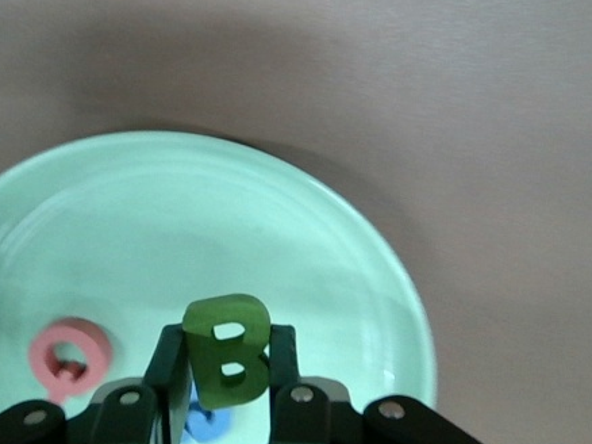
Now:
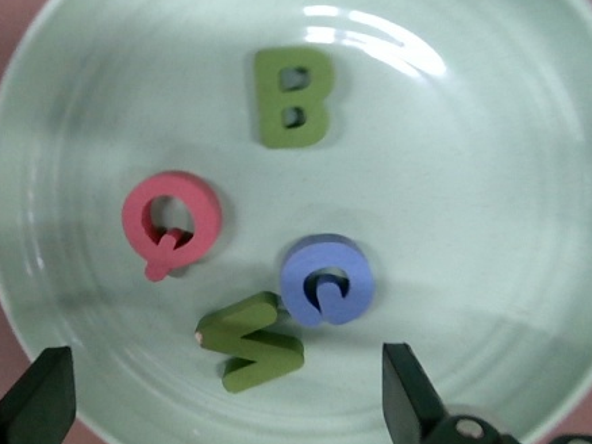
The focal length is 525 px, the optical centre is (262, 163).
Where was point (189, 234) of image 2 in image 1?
[84, 368]
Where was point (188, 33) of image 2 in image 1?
[84, 214]
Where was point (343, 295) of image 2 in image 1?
[208, 419]
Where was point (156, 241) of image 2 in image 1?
[55, 375]
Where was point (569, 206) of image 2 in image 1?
[380, 362]
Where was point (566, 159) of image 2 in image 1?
[377, 327]
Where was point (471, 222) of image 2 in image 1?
[309, 366]
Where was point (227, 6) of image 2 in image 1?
[116, 196]
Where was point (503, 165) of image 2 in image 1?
[333, 326]
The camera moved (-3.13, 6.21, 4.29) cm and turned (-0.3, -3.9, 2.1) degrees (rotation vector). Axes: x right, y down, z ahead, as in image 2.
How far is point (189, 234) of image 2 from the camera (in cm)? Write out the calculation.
In image 1: (84, 368)
Lens distortion: small
Without the rotation = (84, 368) rotated by (0.3, 3.9, -2.1) degrees = (131, 366)
Shift in y = 366 - 234 = 132 px
Pixels from centre = 366 - 163 = 203 px
Depth = (focal length * move down - pixels from centre * move ahead) / shift = (525 * 6.21 - 203 * 4.29) / 132 = (3260.25 - 870.87) / 132 = 2389.38 / 132 = 18.1 cm
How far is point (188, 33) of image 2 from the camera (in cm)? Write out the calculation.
In image 1: (84, 214)
Lens distortion: small
Without the rotation = (84, 214) rotated by (0.3, 3.9, -2.1) degrees = (125, 216)
Shift in y = 216 - 33 = 183 px
Pixels from centre = 216 - 163 = 53 px
Depth = (focal length * move down - pixels from centre * move ahead) / shift = (525 * 6.21 - 53 * 4.29) / 183 = (3260.25 - 227.37) / 183 = 3032.88 / 183 = 16.6 cm
